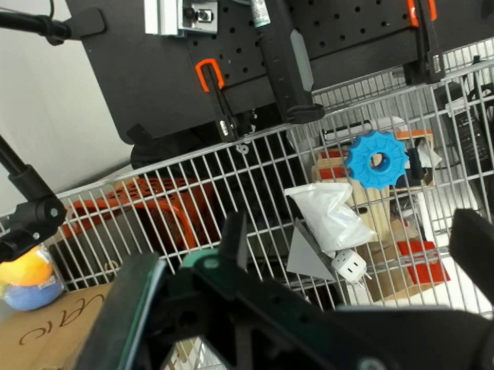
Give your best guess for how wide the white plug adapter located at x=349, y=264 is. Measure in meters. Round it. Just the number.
0.05

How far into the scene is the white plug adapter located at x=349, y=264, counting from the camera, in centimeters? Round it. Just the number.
59

